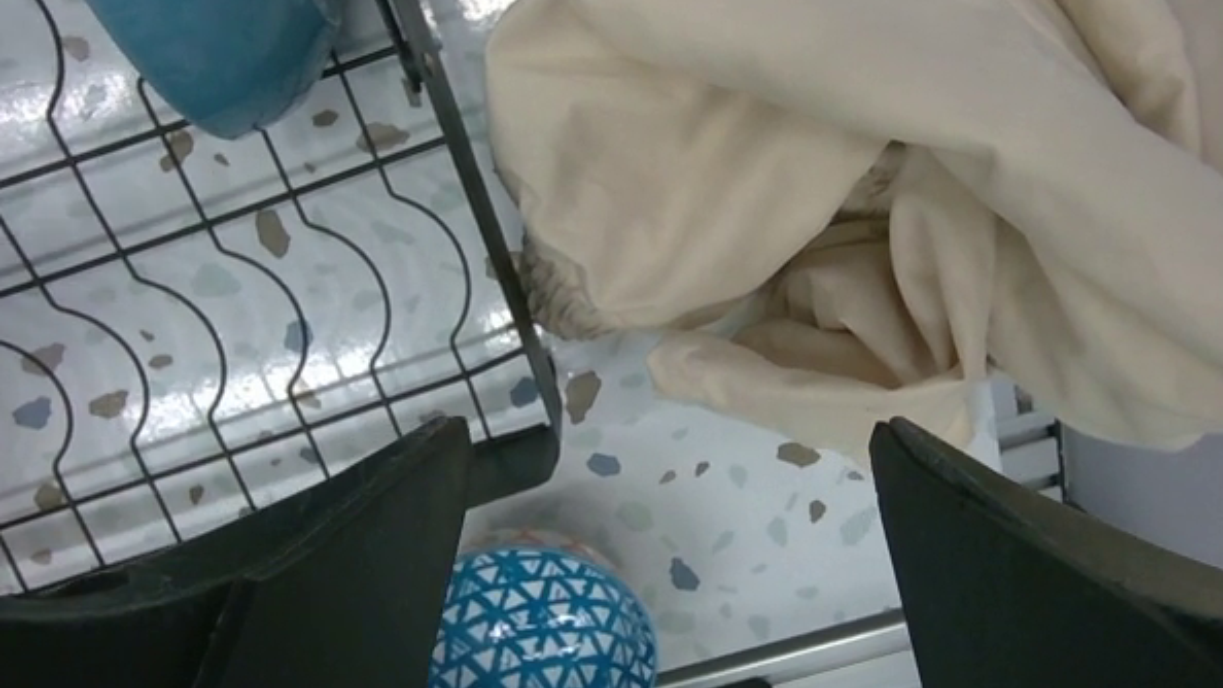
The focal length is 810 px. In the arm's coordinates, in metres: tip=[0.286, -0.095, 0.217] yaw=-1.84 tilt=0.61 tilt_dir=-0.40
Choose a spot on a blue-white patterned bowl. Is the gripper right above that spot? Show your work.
Blue-white patterned bowl: pixel (542, 666)
Where the gripper would land: (635, 272)
Error right in the picture ≈ -0.046 m
Error up in the picture ≈ -0.206 m
Picture right, in the arm's axes = (cos(yaw), sin(yaw)) = (cos(-1.84), sin(-1.84)) = (-0.266, -0.964)
Picture up, in the arm's axes = (-sin(yaw), cos(yaw)) = (0.964, -0.266)
Move = error right × picture right + error up × picture up = -0.046 × (-0.266, -0.964) + (-0.206) × (0.964, -0.266) = (-0.186, 0.099) m
New position = tip + move = (0.286, -0.095) + (-0.186, 0.099) = (0.100, 0.004) m
Length of the move = √((-0.186)² + 0.099²) = 0.211 m
Lined up (within 0.02 m)? 0.211 ≥ 0.02, so no
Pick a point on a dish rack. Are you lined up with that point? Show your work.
Dish rack: pixel (239, 316)
Where the gripper would land: (635, 272)
Error right in the picture ≈ -0.166 m
Error up in the picture ≈ -0.029 m
Picture right, in the arm's axes = (cos(yaw), sin(yaw)) = (cos(-1.84), sin(-1.84)) = (-0.266, -0.964)
Picture up, in the arm's axes = (-sin(yaw), cos(yaw)) = (0.964, -0.266)
Move = error right × picture right + error up × picture up = -0.166 × (-0.266, -0.964) + (-0.029) × (0.964, -0.266) = (0.016, 0.168) m
New position = tip + move = (0.286, -0.095) + (0.016, 0.168) = (0.302, 0.073) m
Length of the move = √(0.016² + 0.168²) = 0.169 m
Lined up (within 0.02 m)? 0.169 ≥ 0.02, so no
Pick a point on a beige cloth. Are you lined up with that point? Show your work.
Beige cloth: pixel (871, 99)
Where the gripper would land: (635, 272)
Error right in the picture ≈ 0.061 m
Error up in the picture ≈ 0.058 m
Picture right, in the arm's axes = (cos(yaw), sin(yaw)) = (cos(-1.84), sin(-1.84)) = (-0.266, -0.964)
Picture up, in the arm's axes = (-sin(yaw), cos(yaw)) = (0.964, -0.266)
Move = error right × picture right + error up × picture up = 0.061 × (-0.266, -0.964) + 0.058 × (0.964, -0.266) = (0.040, -0.074) m
New position = tip + move = (0.286, -0.095) + (0.040, -0.074) = (0.326, -0.169) m
Length of the move = √(0.040² + (-0.074)²) = 0.084 m
Lined up (within 0.02 m)? 0.084 ≥ 0.02, so no
